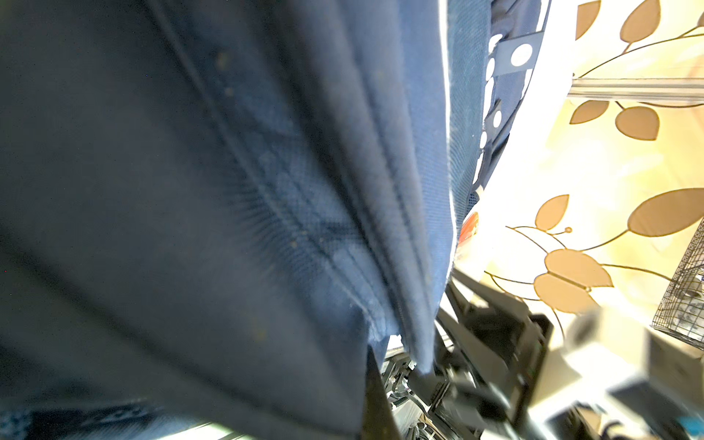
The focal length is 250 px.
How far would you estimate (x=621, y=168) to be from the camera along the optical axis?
604 millimetres

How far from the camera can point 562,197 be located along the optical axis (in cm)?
66.4

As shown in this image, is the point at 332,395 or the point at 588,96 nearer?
the point at 332,395

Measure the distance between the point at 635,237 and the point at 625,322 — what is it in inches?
25.68

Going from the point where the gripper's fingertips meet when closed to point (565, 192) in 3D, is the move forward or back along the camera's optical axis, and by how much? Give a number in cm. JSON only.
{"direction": "forward", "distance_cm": 57.0}

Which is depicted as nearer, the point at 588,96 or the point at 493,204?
the point at 493,204

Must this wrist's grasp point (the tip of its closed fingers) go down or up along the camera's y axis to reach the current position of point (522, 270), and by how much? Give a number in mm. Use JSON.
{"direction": "down", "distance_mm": 81}

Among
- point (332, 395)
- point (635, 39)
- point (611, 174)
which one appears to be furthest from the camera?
point (611, 174)

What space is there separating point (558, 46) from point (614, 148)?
1.070 ft

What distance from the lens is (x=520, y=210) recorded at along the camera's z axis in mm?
719

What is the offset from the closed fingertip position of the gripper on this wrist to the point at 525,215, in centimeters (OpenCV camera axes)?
(50.2, -6.3, 61.4)

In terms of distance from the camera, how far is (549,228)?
2.192 feet

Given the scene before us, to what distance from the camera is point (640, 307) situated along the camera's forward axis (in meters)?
0.537

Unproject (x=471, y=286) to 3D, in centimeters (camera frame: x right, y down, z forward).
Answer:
(11.6, 6.1, 23.8)

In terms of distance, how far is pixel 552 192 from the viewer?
68.1 cm

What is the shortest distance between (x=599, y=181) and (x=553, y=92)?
0.839 feet

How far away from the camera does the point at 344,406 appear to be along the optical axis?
6.6 cm

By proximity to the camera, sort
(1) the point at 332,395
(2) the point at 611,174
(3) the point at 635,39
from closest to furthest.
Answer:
(1) the point at 332,395, (3) the point at 635,39, (2) the point at 611,174

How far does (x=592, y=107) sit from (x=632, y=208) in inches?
10.84

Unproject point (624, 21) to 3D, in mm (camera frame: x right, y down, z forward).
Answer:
(557, -380, 501)

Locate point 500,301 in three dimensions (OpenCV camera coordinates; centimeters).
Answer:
(13.5, 7.0, 22.3)

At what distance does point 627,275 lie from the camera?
559 millimetres

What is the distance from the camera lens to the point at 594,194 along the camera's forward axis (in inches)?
24.66

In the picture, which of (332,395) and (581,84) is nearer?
(332,395)

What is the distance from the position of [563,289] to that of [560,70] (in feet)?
1.605

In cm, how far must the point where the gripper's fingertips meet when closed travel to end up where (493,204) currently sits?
55.2

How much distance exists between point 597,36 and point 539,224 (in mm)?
421
